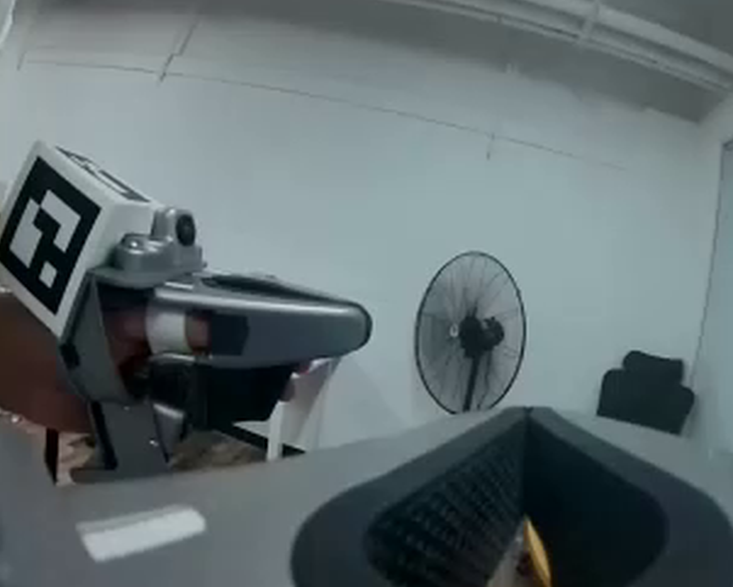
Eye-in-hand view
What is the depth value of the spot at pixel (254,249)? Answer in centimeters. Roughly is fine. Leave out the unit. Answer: 239
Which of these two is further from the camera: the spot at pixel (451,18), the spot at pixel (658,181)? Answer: spot at pixel (451,18)
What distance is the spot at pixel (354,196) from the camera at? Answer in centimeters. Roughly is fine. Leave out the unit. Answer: 218
